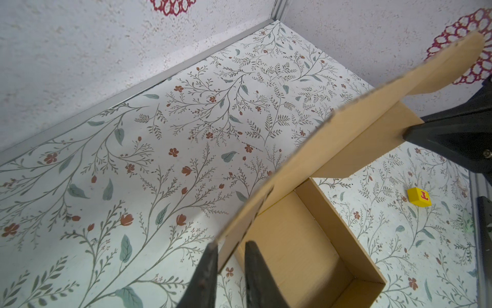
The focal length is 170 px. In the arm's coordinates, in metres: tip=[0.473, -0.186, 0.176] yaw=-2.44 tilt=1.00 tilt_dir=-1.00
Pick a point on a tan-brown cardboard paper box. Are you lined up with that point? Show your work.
Tan-brown cardboard paper box: pixel (325, 272)
Going straight down, the gripper lands at: (210, 254)
Gap right in the picture ~ 0.172 m
Gap up in the picture ~ -0.024 m
Picture right, in the arm's axes = (cos(yaw), sin(yaw)) = (cos(-2.44), sin(-2.44)) = (-0.764, -0.645)
Picture up, in the arm's axes = (-sin(yaw), cos(yaw)) = (0.645, -0.764)
Move = gap right * picture right + gap up * picture up = 0.172 * (-0.764, -0.645) + (-0.024) * (0.645, -0.764) = (-0.147, -0.093) m
Goal = tip + move = (0.473, -0.186) + (-0.147, -0.093) = (0.326, -0.279) m
Length of the move = sqrt((-0.147)**2 + (-0.093)**2) = 0.174 m
Lined up (within 0.02 m)? 0.174 >= 0.02, so no
